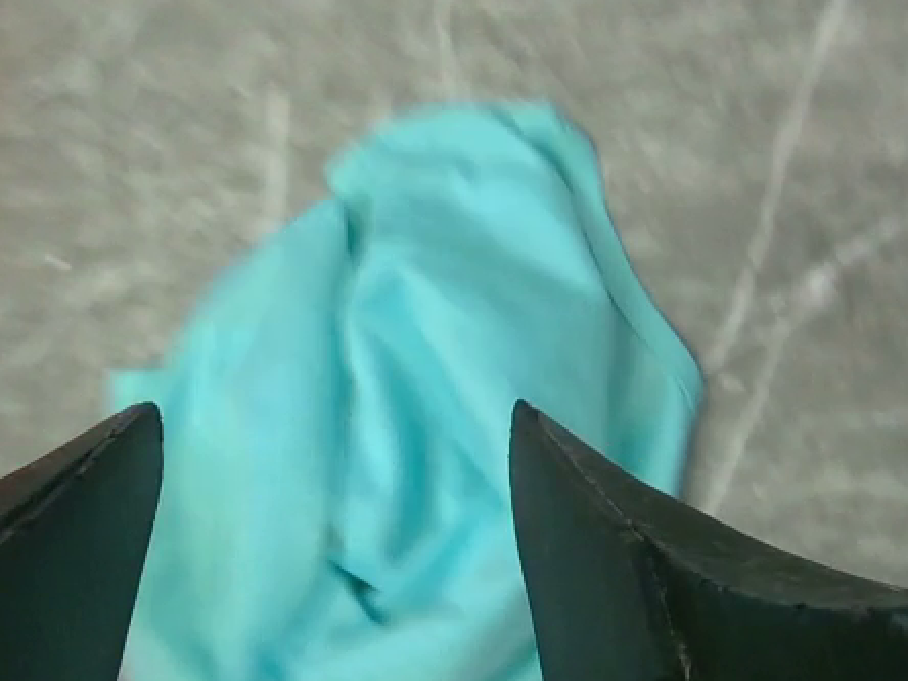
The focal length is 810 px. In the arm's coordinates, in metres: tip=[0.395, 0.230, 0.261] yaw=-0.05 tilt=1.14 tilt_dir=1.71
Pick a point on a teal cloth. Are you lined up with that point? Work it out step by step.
Teal cloth: at (332, 663)
Spot straight below the gripper: (549, 479)
Error right in the picture ≈ -0.071 m
Error up in the picture ≈ -0.072 m
Picture right, in the arm's axes = (cos(yaw), sin(yaw)) = (cos(-0.05), sin(-0.05)) = (0.999, -0.050)
Picture up, in the arm's axes = (-sin(yaw), cos(yaw)) = (0.050, 0.999)
Move = error right · picture right + error up · picture up = -0.071 · (0.999, -0.050) + (-0.072) · (0.050, 0.999) = (-0.075, -0.068) m
Target = tip + move = (0.395, 0.230) + (-0.075, -0.068) = (0.320, 0.162) m
Distance to move = √((-0.075)² + (-0.068)²) = 0.101 m
Lined up (within 0.02 m)? 0.101 ≥ 0.02, so no
